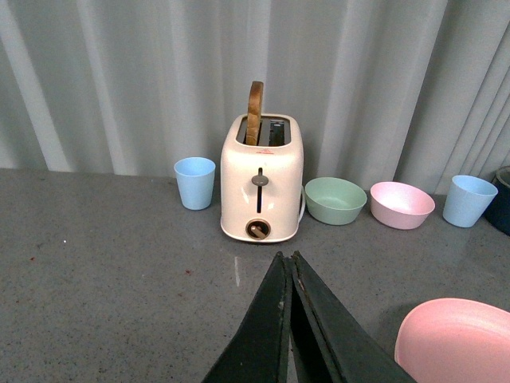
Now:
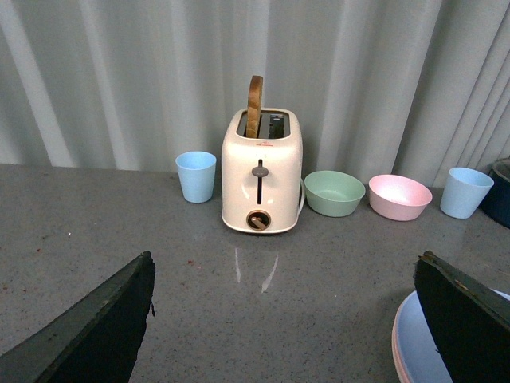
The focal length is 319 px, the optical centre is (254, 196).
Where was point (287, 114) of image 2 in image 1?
[287, 120]
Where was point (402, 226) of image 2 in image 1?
[404, 234]
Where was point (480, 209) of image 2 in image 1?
[483, 218]
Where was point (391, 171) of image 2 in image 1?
[393, 178]
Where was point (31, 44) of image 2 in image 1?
[27, 47]
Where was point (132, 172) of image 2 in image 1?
[130, 178]
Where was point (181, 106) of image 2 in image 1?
[180, 111]
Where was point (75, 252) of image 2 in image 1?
[70, 261]
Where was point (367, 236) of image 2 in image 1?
[369, 245]
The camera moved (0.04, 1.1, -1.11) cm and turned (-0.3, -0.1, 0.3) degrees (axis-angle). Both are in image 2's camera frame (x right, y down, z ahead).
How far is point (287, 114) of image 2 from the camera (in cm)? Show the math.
In image 1: (287, 120)
Lens distortion: small
Without the rotation = (287, 120) rotated by (0.3, 0.1, -0.3) degrees = (287, 118)
Disparity in y = 118 - 114 = 4 px, too small to triangulate
Depth: about 63.9 cm
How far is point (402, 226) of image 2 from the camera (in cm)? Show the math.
In image 1: (404, 234)
Lens distortion: small
Without the rotation = (404, 234) rotated by (0.3, 0.1, -0.3) degrees = (405, 232)
Disparity in y = 232 - 226 = 6 px, too small to triangulate
Depth: about 60.3 cm
